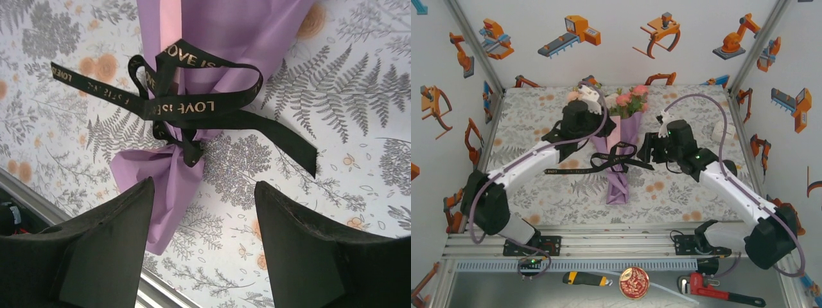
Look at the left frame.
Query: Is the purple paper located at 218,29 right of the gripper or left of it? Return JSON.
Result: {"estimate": "right"}
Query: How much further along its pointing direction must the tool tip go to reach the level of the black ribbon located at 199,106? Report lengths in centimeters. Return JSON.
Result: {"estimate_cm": 11.8}
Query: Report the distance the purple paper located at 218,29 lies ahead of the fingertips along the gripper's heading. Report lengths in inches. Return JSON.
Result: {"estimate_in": 7.8}
